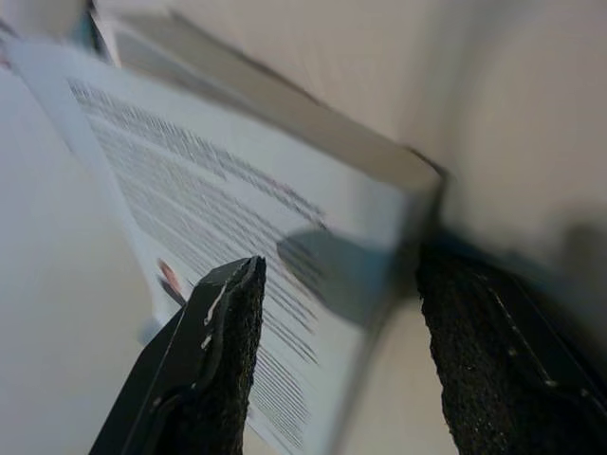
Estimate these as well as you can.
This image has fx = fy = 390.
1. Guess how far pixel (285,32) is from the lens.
9.4 centimetres from the camera.
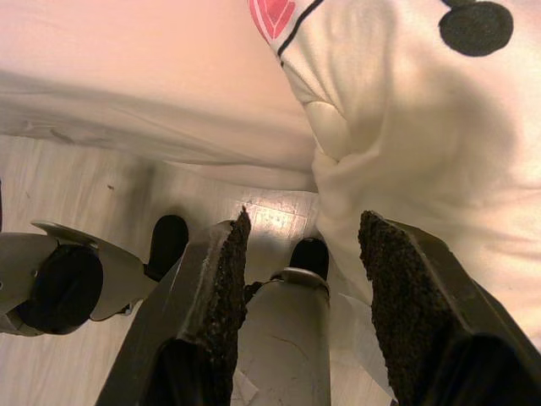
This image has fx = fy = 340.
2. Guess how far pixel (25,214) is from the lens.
71.9 centimetres from the camera.
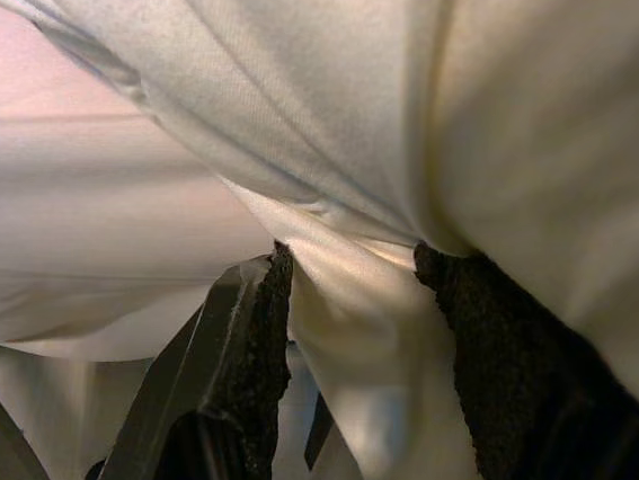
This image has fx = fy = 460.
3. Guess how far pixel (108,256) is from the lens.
11.7 centimetres from the camera.
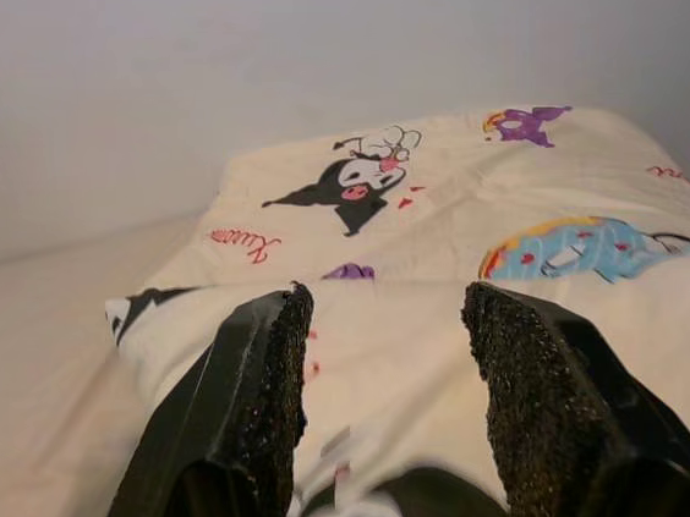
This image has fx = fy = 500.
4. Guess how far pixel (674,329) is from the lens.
24.9 centimetres from the camera.
